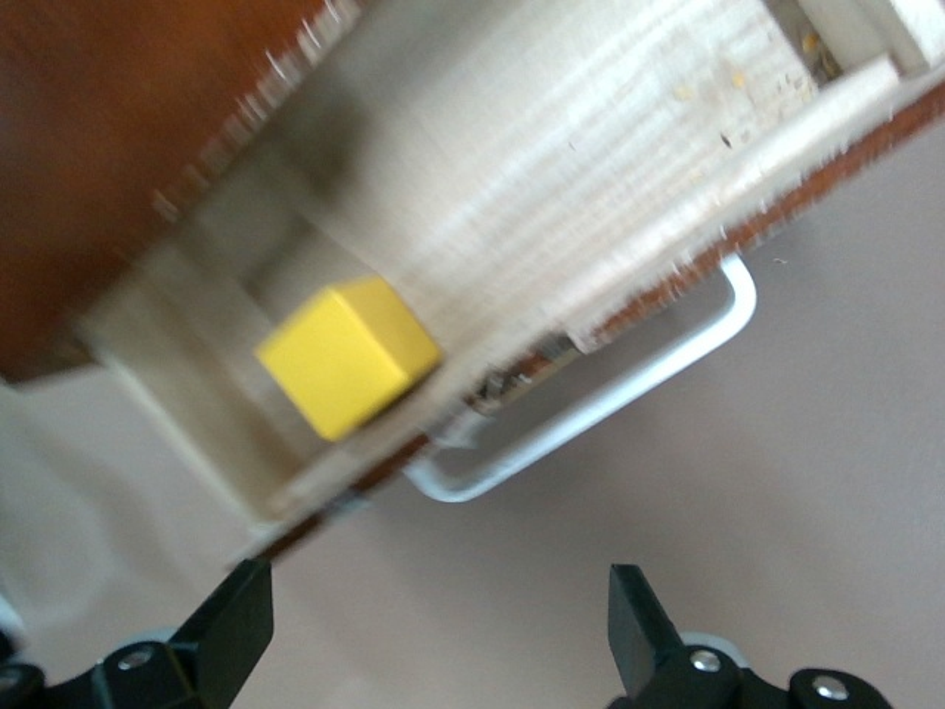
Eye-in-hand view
If I crop a thin strip at a time from the right side, which of the handle at column 617, row 395 or the yellow block at column 352, row 347 stays in the picture longer?
The yellow block.
To bring the handle at column 617, row 395 horizontally closer to the yellow block at column 352, row 347, is moving it rightward in the image the wrong way?
Yes.
